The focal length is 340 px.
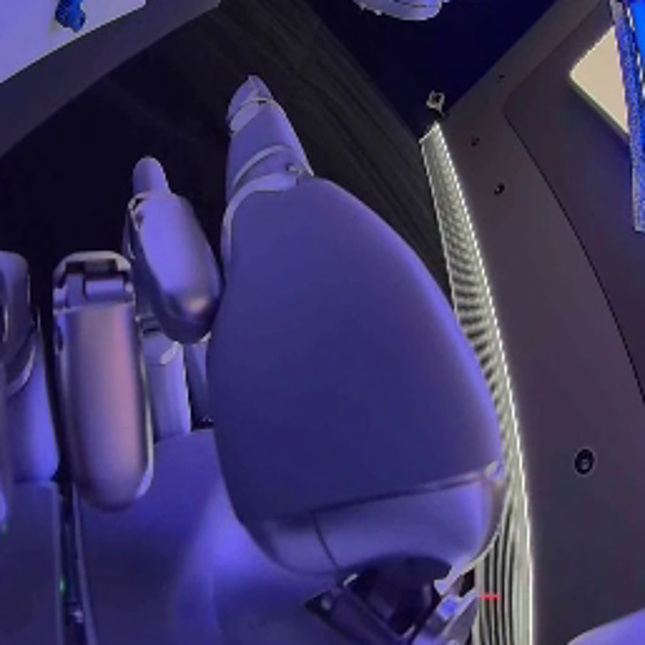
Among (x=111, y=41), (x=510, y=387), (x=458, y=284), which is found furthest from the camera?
(x=458, y=284)

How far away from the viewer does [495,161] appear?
2034 mm

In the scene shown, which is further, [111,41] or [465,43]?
[465,43]

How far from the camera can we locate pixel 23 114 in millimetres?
209

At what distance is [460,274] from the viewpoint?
1.944m

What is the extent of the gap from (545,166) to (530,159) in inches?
5.09

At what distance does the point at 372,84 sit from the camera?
7.776 ft

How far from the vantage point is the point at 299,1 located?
192.1cm

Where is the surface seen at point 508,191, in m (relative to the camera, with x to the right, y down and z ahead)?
(1.164, -0.570, 1.887)

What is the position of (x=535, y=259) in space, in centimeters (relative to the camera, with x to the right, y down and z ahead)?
(112.2, -20.2, 161.3)

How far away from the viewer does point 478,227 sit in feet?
6.470

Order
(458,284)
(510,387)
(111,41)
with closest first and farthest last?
(111,41) < (510,387) < (458,284)

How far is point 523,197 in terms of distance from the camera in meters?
1.793

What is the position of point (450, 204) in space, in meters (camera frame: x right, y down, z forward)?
(0.897, -0.604, 2.212)

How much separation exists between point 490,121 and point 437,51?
60.1 cm

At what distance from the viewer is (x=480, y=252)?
1.889m

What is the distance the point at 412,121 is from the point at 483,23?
2.943ft

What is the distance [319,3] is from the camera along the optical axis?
76.53 inches

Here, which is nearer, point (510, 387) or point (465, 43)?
point (510, 387)

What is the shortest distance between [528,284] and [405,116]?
4.952 feet

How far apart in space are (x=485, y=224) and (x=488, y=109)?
2.954 feet

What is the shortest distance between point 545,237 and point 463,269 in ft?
1.638

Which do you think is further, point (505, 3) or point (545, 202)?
point (505, 3)
